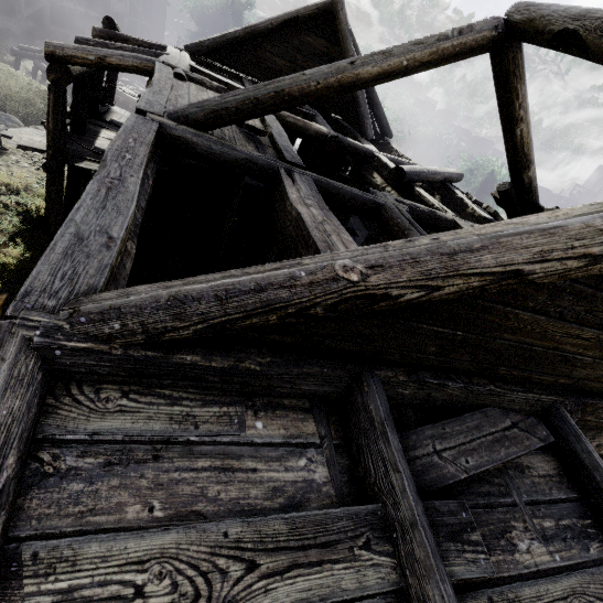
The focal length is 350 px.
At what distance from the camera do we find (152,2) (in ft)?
155

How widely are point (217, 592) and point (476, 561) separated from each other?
1.53 m

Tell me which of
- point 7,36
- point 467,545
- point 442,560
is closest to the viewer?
point 442,560

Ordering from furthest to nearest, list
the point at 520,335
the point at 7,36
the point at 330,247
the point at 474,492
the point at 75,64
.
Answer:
the point at 7,36 > the point at 75,64 > the point at 330,247 > the point at 520,335 > the point at 474,492

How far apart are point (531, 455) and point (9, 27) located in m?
50.3

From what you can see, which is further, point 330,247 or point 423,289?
point 330,247

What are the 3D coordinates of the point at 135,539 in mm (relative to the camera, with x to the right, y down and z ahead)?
(-761, 1087, 1524)

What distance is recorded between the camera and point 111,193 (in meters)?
3.00

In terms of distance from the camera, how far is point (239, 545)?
166 centimetres

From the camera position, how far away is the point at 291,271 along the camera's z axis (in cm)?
201

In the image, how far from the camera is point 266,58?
13036 millimetres

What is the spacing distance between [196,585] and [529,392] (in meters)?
3.25

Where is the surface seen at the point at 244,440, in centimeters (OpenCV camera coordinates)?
(-35, 85, 209)

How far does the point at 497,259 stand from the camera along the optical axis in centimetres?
200

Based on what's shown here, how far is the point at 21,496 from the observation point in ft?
4.83

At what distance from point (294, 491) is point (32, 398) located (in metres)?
1.48

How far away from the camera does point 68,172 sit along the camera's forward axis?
11776 millimetres

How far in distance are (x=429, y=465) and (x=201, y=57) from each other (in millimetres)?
14585

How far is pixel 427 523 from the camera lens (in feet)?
6.77

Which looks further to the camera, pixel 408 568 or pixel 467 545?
pixel 467 545

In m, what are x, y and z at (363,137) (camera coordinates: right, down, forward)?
(2.08, -5.62, 12.53)

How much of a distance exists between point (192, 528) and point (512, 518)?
91.2 inches
